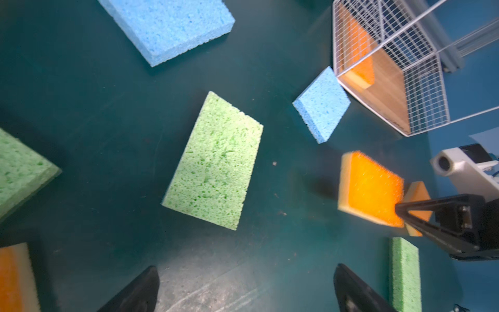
For the blue sponge at [167, 27] and the hidden green sponge at [406, 277], which is closer to the gripper's fingertips?
Answer: the blue sponge
The blue sponge at [167, 27] is where the orange sponge at [371, 187] has to end up. Which way does it move, left or right?
Answer: left
If the gripper travels 6.6 cm the way it's pointing, do its fingertips stop short of the point level with the orange sponge at [371, 187]? True or false?
Answer: true
To place the blue sponge at [167, 27] at the orange sponge at [371, 187], would a person move it down or up in the picture?
Answer: down
